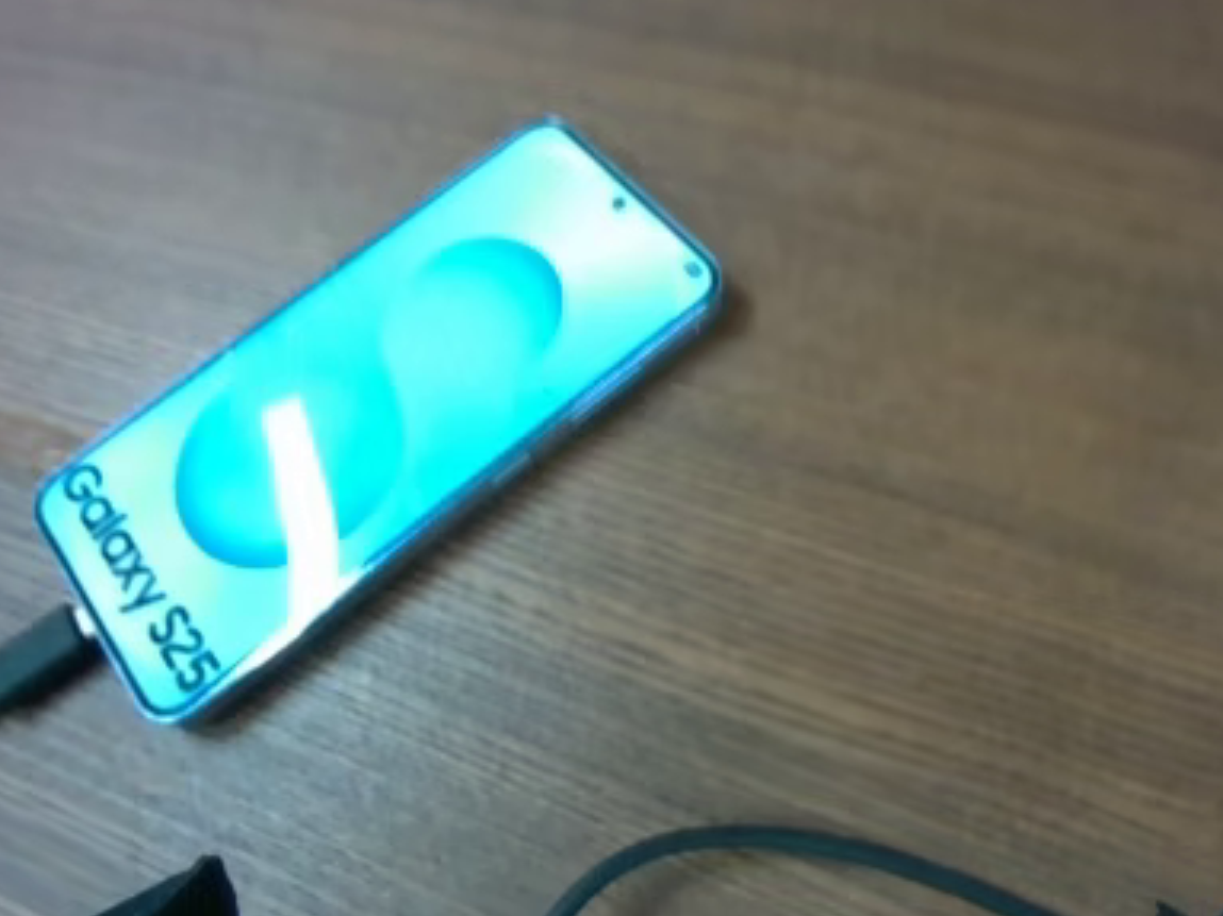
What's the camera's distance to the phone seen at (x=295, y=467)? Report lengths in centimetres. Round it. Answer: Depth: 21 centimetres.
